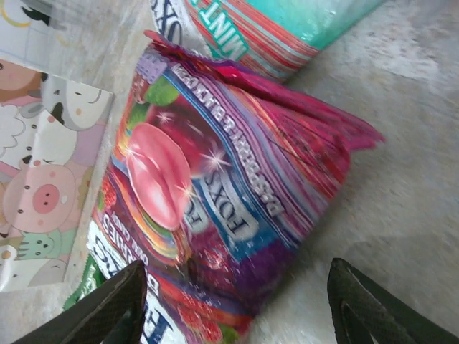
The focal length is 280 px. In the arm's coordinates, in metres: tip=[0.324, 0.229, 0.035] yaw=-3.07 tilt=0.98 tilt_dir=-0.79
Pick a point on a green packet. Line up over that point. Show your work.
Green packet: at (93, 279)
Going straight down, the gripper lands at: (238, 274)
Offset right in the image: about -0.144 m
Offset up in the image: about -0.016 m
Image right, in the arm's axes = (cos(yaw), sin(yaw)) = (cos(-3.07), sin(-3.07)) = (-0.997, -0.072)
Image up, in the arm's axes = (-sin(yaw), cos(yaw)) = (0.072, -0.997)
Move = offset right * image right + offset up * image up = -0.144 * (-0.997, -0.072) + (-0.016) * (0.072, -0.997) = (0.142, 0.026) m
Goal = tip + move = (0.324, 0.229) + (0.142, 0.026) = (0.466, 0.255) m
Distance to move = sqrt(0.142^2 + 0.026^2) = 0.144 m
Already lined up (within 0.02 m)? 0.144 >= 0.02, so no
